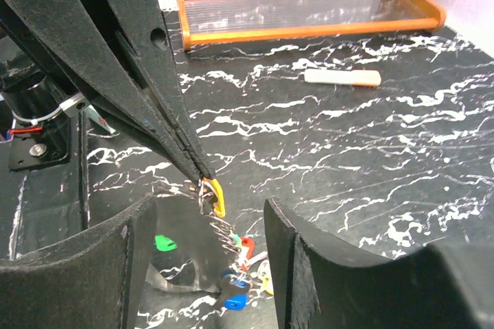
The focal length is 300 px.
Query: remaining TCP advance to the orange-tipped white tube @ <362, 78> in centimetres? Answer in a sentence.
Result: To be level with the orange-tipped white tube @ <362, 78>, the gripper must still advance 31.9 centimetres.
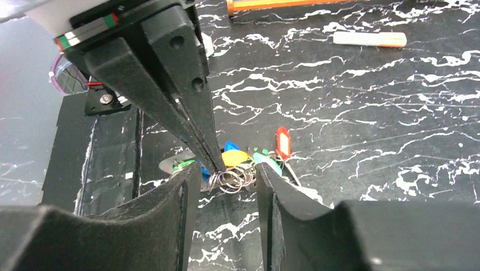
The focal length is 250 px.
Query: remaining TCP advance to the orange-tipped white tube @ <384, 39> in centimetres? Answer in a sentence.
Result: To be level with the orange-tipped white tube @ <384, 39>, the gripper must still advance 30.7 centimetres.
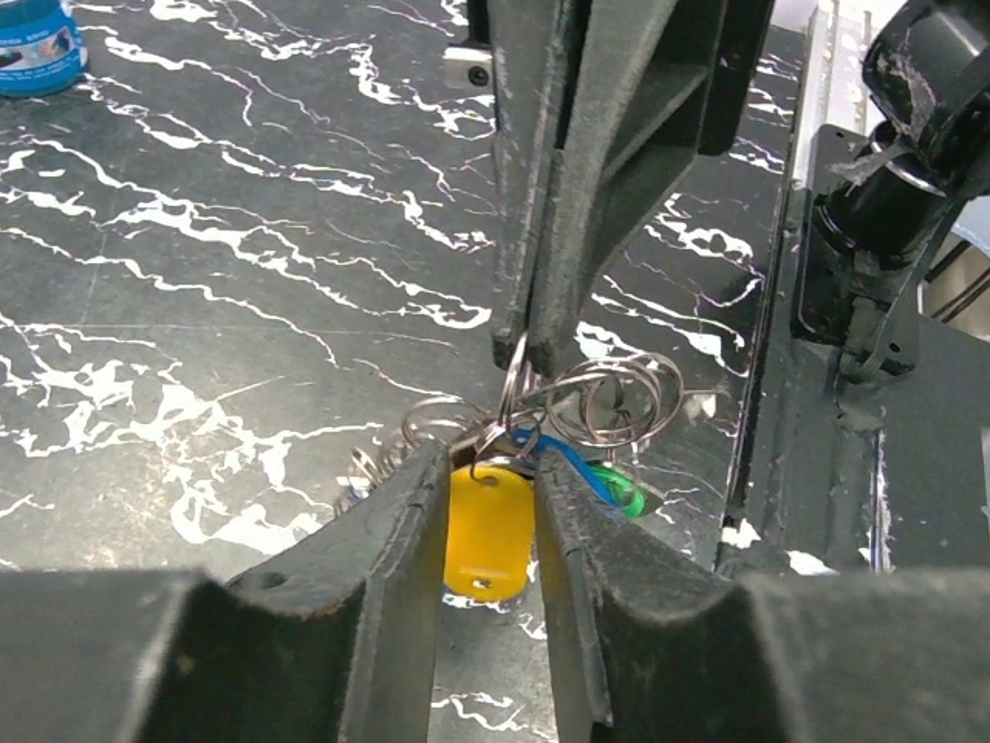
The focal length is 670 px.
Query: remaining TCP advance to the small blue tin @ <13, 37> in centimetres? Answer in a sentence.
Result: To be level with the small blue tin @ <13, 37>, the gripper must still advance 27.8 centimetres.
